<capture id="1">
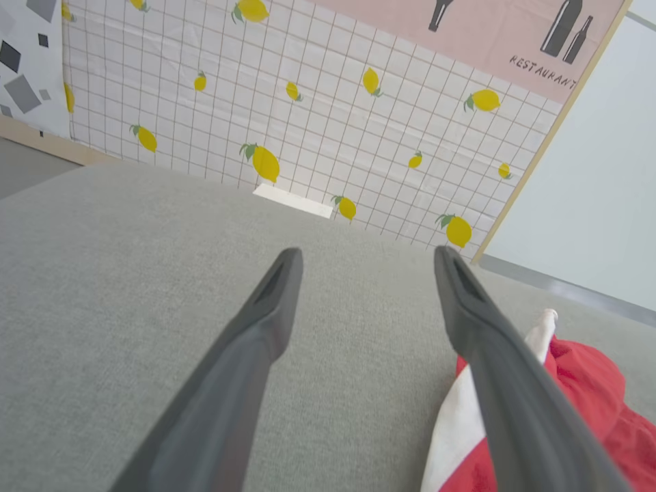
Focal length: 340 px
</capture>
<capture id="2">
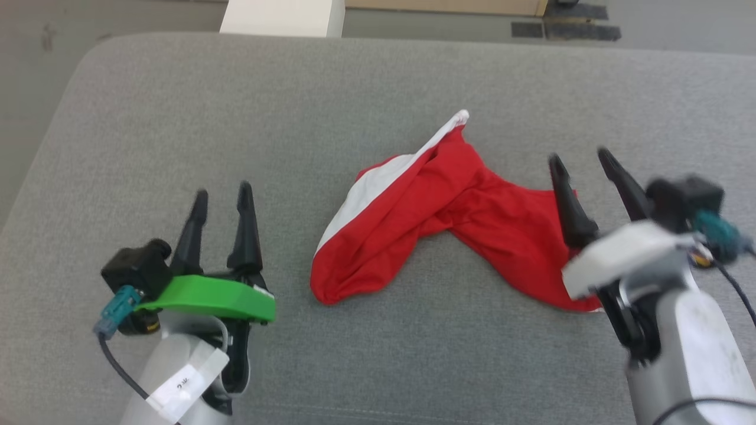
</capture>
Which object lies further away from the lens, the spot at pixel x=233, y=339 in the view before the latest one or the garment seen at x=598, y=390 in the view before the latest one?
garment seen at x=598, y=390 in the view before the latest one
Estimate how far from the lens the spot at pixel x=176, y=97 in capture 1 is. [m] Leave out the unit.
0.890
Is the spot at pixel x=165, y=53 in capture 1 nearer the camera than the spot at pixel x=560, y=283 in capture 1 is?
yep
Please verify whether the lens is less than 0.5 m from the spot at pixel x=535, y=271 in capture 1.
nope
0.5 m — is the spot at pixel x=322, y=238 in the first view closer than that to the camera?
yep
